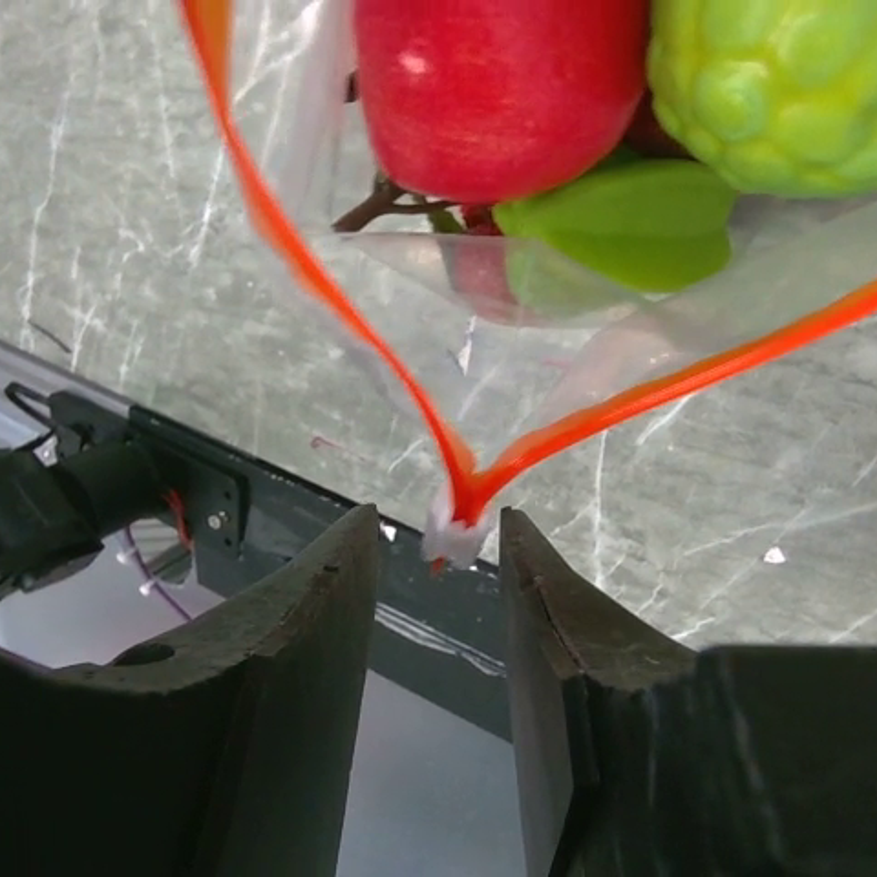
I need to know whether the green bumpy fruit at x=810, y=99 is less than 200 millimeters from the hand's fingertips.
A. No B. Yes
B. Yes
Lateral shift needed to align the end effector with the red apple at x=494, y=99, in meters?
Right: 0.012 meters
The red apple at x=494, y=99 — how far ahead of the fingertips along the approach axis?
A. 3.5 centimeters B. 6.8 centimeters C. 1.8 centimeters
B. 6.8 centimeters
